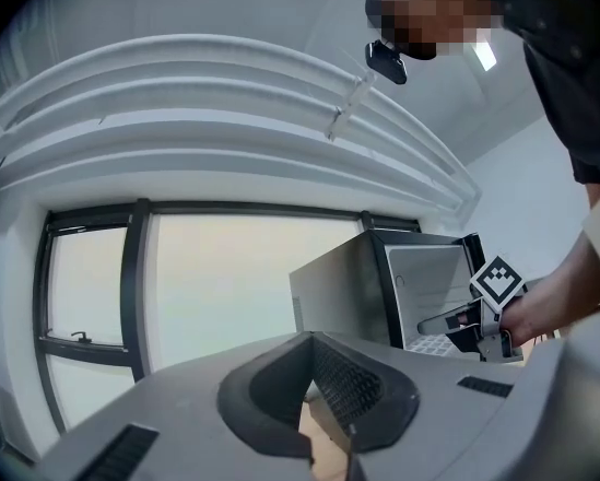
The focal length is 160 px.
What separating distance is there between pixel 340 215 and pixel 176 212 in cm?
119.0

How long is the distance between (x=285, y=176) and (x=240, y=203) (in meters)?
0.36

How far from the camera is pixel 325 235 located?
4.097 feet

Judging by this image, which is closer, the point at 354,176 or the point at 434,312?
the point at 434,312

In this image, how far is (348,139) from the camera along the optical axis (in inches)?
35.55

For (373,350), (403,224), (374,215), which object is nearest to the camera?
(373,350)

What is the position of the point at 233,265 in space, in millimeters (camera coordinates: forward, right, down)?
(934, -395, 142)

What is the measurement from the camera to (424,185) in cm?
144.8

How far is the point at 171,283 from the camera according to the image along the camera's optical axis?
2.539 ft

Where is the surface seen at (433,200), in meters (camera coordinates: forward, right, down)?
(1.737, 1.692, -0.539)

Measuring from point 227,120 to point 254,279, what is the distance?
885 millimetres

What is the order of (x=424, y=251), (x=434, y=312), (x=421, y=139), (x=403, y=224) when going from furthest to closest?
(x=403, y=224)
(x=421, y=139)
(x=434, y=312)
(x=424, y=251)

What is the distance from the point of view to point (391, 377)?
4.9 centimetres

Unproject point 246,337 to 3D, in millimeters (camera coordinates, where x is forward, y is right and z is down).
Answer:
(808, -302, 533)

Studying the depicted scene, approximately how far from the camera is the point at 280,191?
1.02 m

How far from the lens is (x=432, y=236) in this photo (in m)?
0.27

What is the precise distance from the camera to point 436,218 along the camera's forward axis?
1.63m

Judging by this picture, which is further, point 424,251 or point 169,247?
point 169,247

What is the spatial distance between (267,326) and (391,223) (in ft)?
4.90

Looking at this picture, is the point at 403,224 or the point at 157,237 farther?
the point at 403,224

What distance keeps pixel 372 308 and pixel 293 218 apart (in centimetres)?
105.4

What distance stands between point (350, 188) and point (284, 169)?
47.0cm

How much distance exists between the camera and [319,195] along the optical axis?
1.12 metres
